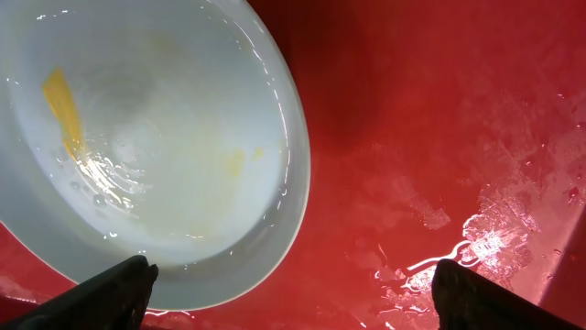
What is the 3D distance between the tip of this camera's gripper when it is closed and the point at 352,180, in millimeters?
65

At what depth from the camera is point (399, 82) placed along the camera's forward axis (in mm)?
125

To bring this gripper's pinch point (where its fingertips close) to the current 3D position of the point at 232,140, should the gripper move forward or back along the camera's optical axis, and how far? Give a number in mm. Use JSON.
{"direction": "forward", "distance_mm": 39}

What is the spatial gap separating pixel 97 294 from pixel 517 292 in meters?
0.184

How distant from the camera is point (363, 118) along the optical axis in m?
0.134

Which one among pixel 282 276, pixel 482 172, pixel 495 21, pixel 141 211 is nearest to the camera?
pixel 495 21

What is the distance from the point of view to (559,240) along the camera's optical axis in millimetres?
137

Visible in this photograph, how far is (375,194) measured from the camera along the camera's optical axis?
14.5 cm

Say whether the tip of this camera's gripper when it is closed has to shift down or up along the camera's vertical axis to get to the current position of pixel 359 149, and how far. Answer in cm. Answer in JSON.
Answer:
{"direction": "up", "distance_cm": 4.1}

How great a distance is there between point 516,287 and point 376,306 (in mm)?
71

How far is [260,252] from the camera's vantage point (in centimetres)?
15.3

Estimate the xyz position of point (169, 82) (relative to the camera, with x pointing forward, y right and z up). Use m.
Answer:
(0.128, -0.052, 0.035)

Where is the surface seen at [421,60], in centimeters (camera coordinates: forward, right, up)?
(12.1, 5.4, 4.2)

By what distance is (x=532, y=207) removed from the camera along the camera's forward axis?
13.4 centimetres

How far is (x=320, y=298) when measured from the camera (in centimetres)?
17.5

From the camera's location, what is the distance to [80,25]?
0.409 feet

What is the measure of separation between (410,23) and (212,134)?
0.310 ft

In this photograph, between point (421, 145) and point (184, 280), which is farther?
point (184, 280)

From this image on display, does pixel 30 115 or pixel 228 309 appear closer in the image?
pixel 30 115

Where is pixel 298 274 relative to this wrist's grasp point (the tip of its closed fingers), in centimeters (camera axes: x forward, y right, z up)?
(7.7, 0.5, -2.9)

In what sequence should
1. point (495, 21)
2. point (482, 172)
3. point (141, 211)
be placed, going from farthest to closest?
point (141, 211) → point (482, 172) → point (495, 21)

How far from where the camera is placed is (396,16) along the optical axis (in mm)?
117

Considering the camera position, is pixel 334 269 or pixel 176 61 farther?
pixel 334 269

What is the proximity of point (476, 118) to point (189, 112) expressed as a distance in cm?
12.4

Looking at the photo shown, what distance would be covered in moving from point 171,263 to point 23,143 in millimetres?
95

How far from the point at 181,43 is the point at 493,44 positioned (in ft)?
0.407

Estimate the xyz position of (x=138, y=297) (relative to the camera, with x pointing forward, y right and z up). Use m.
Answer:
(0.088, -0.045, -0.040)
